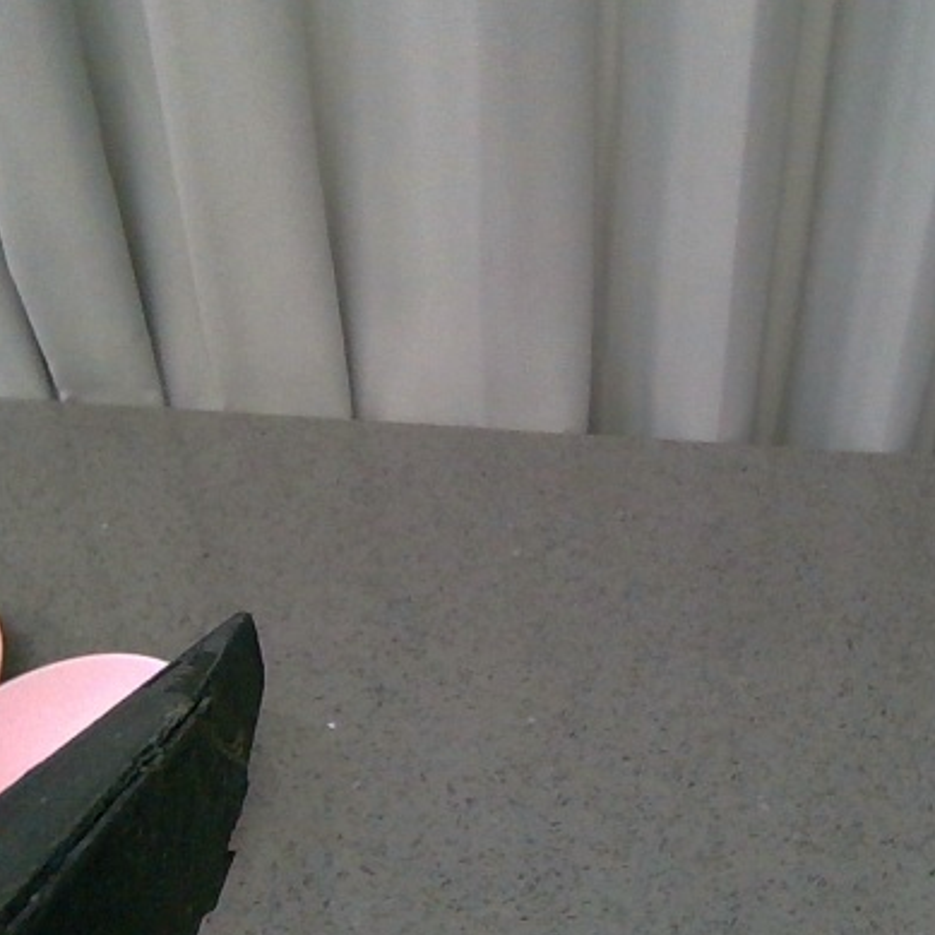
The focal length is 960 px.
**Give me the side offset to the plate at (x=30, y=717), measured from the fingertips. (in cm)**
23.9 cm to the left, roughly.

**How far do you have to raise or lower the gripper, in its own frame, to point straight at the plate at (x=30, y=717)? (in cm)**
Move the gripper 25.0 cm down.

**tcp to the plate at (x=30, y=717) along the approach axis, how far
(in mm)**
218 mm in the pointing direction.

